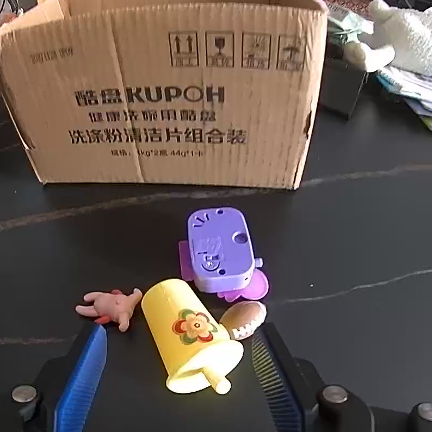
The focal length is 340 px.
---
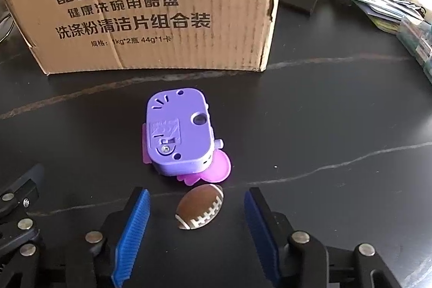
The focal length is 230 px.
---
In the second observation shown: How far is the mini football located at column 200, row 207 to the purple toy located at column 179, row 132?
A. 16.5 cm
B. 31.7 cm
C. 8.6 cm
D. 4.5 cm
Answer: D
